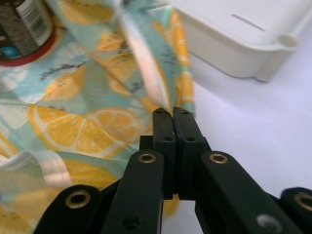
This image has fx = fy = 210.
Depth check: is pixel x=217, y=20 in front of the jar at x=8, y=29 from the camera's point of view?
Nope

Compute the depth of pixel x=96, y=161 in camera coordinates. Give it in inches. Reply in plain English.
Pixel x=96, y=161 appears at a camera distance of 4.2 in.

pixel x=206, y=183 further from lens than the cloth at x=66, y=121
Nope

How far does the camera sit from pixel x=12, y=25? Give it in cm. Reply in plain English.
The distance from the camera to pixel x=12, y=25 is 14.9 cm.

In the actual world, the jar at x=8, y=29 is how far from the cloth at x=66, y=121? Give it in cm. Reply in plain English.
The distance separating the jar at x=8, y=29 and the cloth at x=66, y=121 is roughly 9.2 cm.

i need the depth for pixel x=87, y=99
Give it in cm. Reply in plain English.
Relative to the camera, pixel x=87, y=99 sits at a depth of 15.9 cm.

